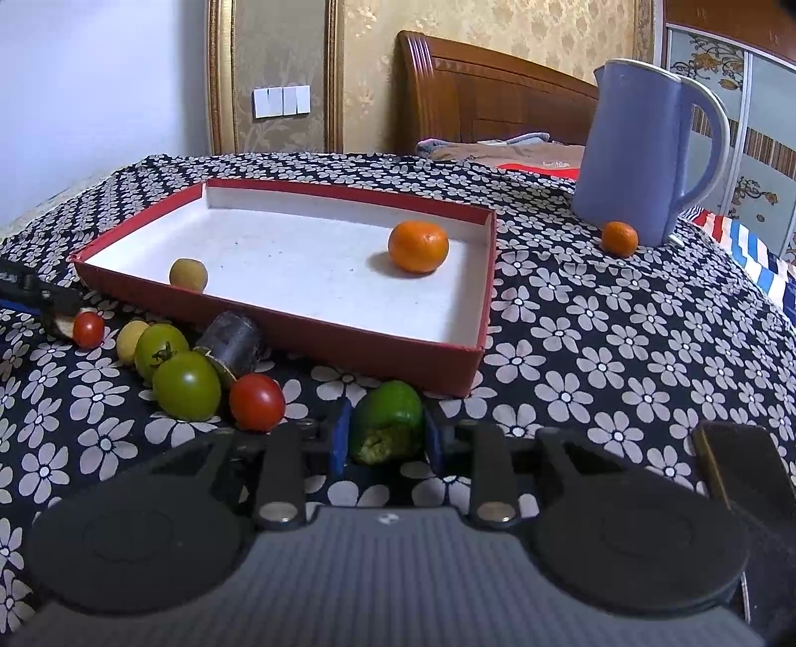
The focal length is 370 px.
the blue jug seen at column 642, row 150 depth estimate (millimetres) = 336
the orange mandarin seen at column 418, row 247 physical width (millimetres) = 45
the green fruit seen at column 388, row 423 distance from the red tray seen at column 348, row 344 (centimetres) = 6.2
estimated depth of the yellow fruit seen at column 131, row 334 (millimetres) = 187
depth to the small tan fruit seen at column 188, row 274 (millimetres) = 229
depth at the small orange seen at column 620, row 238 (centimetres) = 33.2
